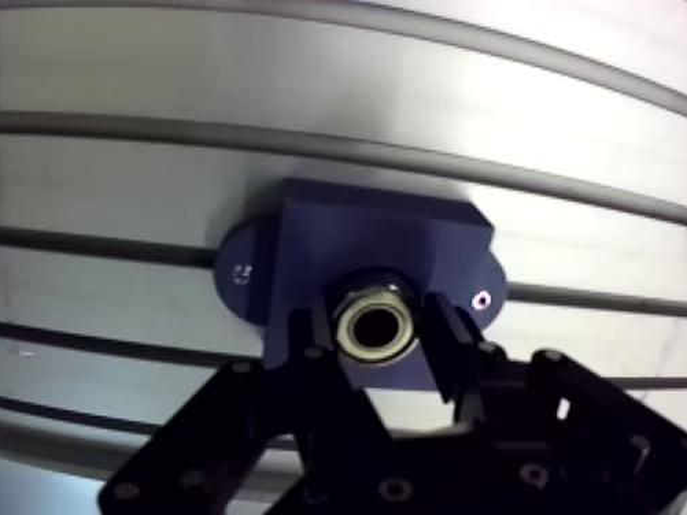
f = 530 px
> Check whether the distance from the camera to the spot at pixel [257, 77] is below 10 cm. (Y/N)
N
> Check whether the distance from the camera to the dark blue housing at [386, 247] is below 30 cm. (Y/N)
Y
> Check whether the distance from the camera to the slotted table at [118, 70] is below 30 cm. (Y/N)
Y
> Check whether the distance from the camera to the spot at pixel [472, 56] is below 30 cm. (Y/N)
Y
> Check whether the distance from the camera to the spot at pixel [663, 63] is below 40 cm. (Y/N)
Y
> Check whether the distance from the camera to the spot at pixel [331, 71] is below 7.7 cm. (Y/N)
N
